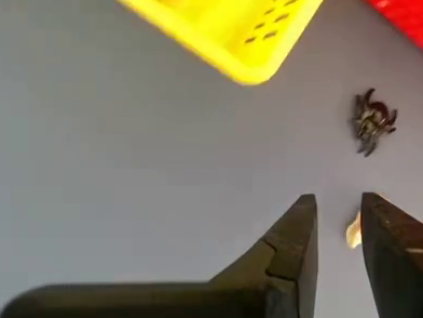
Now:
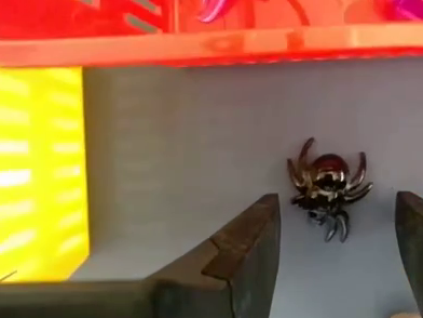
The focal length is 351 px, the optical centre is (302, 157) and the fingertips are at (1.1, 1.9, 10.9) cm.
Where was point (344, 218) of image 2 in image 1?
[373, 144]
